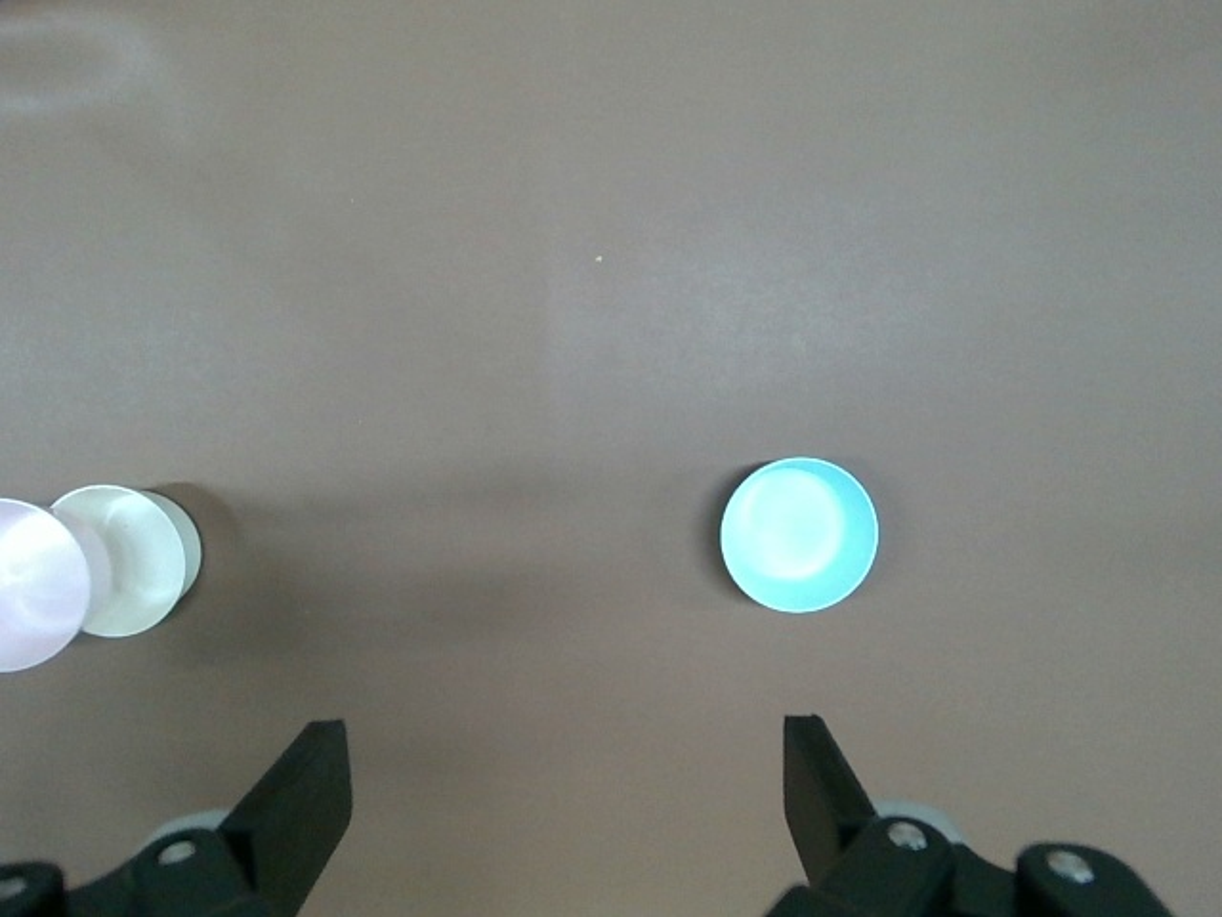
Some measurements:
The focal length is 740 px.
**Given the white bowl @ (125, 562) and the pink bowl @ (29, 585), return the one closer to the camera.
A: the pink bowl B: the white bowl**
A

**How wide should I open the fingers to get around the blue bowl @ (799, 533)?
A: 7.2 centimetres B: 12.2 centimetres**
B

